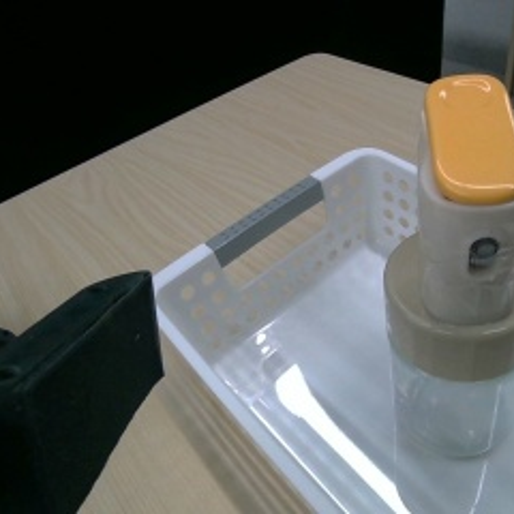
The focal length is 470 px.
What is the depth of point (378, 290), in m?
0.313
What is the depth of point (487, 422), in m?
0.204
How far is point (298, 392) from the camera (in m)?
0.268
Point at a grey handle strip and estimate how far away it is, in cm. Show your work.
Location: (245, 232)
Opposite edges: (216, 253), (319, 184)
Span in the image = sqrt((319 - 216)^2 + (253 - 184)^2) = 124 px
True span: about 7.6 cm
Depth = focal length * true span / span in the image = 470 * 7.6 / 124 = 28.8 cm
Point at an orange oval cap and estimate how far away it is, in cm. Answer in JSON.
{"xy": [478, 163], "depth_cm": 12.9}
